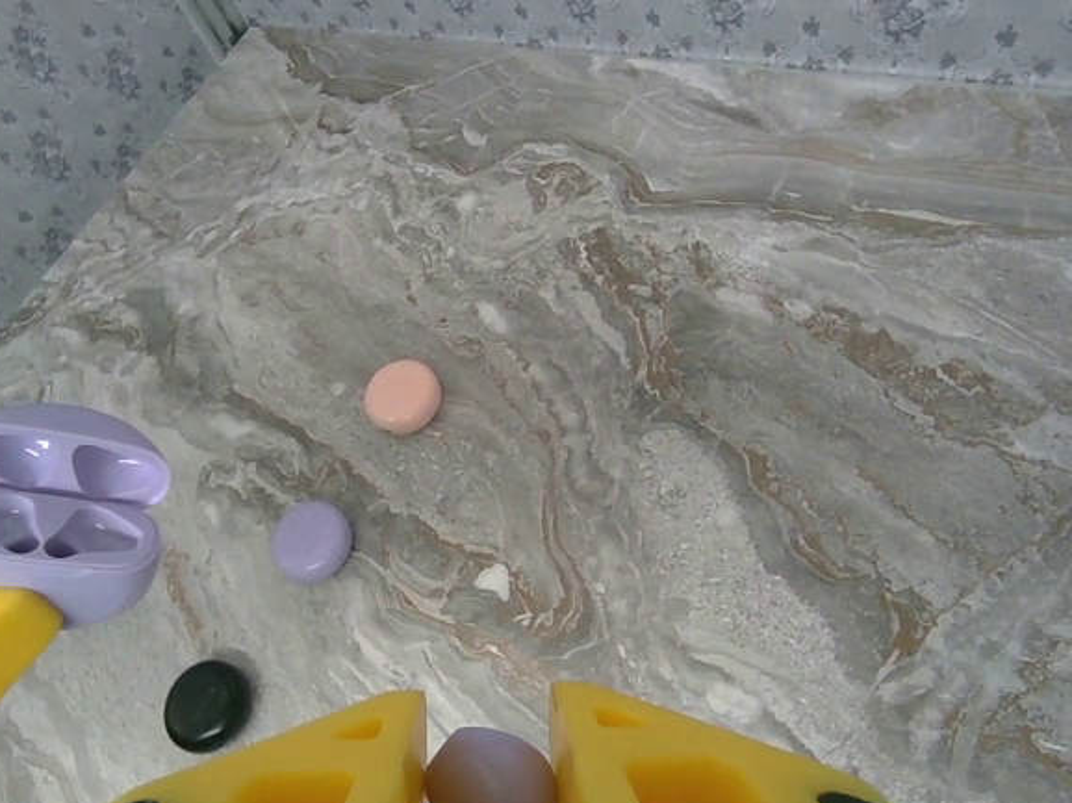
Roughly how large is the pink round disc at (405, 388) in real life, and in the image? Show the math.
Actual span ≈ 4.7 cm
Edges: (386, 429), (419, 362)
Span in the image = √((419 - 386)² + (429 - 362)²) = 75 px
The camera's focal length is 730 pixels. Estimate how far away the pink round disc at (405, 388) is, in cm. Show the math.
Distance = focal length × actual span / span in the image = 730 × 4.7 / 75 = 45.7 cm
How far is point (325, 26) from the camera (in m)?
0.71
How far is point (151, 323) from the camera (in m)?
0.58
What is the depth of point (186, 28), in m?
0.77
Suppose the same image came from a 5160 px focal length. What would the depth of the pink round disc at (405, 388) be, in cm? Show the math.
Distance = focal length × actual span / span in the image = 5160 × 4.7 / 75 = 323.4 cm
